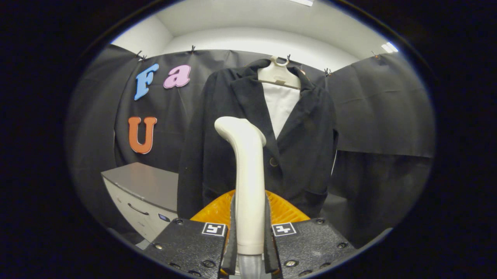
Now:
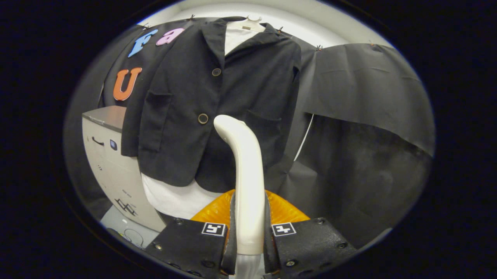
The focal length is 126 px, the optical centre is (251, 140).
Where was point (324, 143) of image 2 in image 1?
[351, 174]
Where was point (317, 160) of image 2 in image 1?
[345, 188]
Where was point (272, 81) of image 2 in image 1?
[323, 153]
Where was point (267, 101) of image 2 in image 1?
[321, 175]
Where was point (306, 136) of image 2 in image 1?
[333, 169]
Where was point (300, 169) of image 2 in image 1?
[332, 198]
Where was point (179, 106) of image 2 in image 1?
hidden
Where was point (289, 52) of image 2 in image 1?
[327, 109]
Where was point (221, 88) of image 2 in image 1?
[285, 176]
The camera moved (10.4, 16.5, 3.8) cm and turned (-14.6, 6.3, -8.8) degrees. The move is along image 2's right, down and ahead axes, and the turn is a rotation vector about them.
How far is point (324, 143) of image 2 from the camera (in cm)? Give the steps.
Same point in image 1: (351, 174)
Lens distortion: too large to triangulate
Depth by eye ≈ 73.1 cm
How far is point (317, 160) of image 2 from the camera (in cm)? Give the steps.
Same point in image 1: (345, 188)
Lens distortion: too large to triangulate
Depth by eye ≈ 76.8 cm
